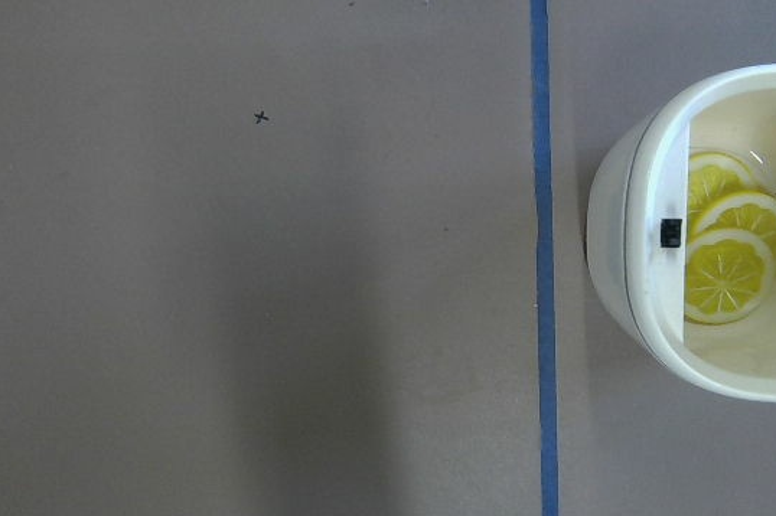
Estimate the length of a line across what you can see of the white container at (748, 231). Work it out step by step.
Real size ≈ 12.8 cm
Edge pixels: (748, 68), (748, 398)
Size in pixels = 398 - 68 = 330 px
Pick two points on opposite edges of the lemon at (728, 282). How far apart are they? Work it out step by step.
Real size ≈ 5.5 cm
Edge pixels: (727, 321), (731, 227)
Size in pixels = √((731 - 727)² + (321 - 227)²) = 94 px
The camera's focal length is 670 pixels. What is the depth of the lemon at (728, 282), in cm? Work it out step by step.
Distance = focal length · real size / size in pixels = 670 · 5.5 / 94 = 39.2 cm
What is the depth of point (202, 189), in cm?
40.2
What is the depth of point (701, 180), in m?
0.381
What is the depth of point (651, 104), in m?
0.392
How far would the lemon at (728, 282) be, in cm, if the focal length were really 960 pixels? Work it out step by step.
Distance = focal length · real size / size in pixels = 960 · 5.5 / 94 = 56.2 cm
